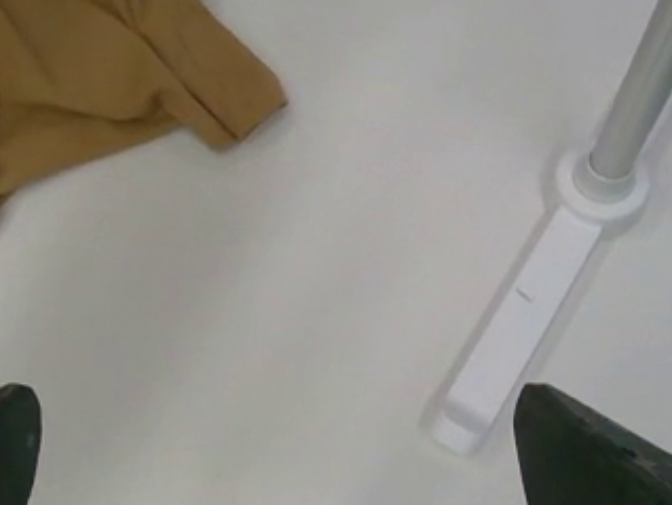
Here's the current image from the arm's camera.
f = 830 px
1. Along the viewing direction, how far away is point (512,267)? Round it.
roughly 20 inches
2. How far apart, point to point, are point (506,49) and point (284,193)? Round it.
roughly 7 inches
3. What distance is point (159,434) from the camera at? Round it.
roughly 18 inches
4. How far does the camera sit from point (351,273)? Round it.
roughly 20 inches
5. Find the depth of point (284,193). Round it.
roughly 21 inches
